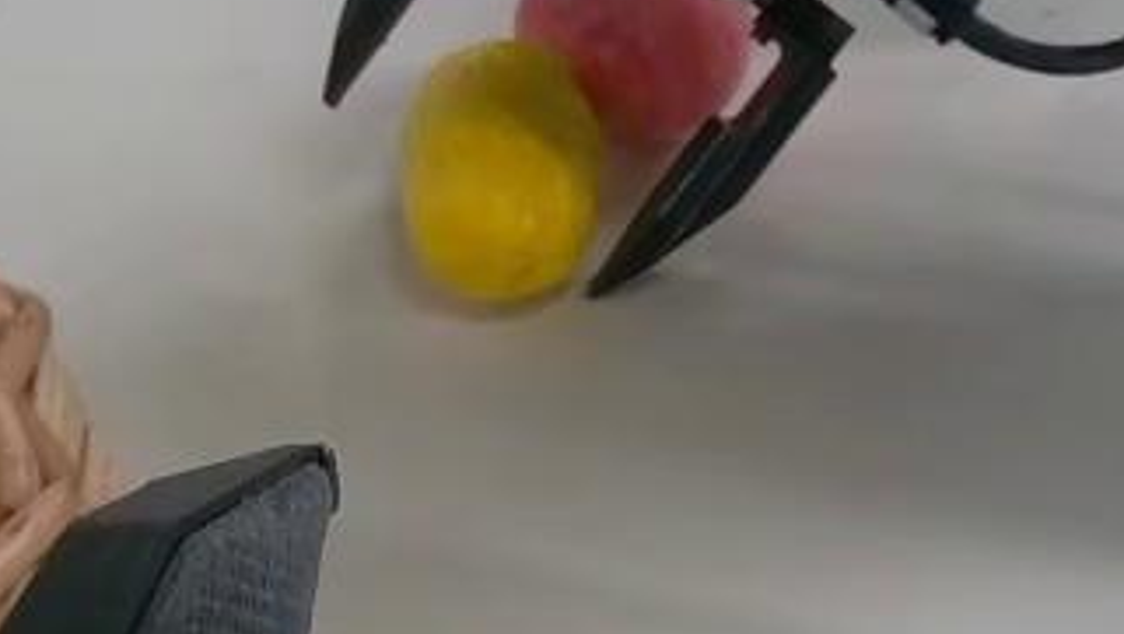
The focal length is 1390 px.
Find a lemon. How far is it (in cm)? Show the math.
Pixel: (502, 138)
Edges: (404, 171), (597, 171)
Size in the image = 597 - 404 = 193 px
True size: about 4.3 cm
Distance from the camera = focal length * true size / size in the image = 1390 * 4.3 / 193 = 31.0 cm
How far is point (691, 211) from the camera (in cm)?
31.0
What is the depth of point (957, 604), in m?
0.255
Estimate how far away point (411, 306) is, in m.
0.318
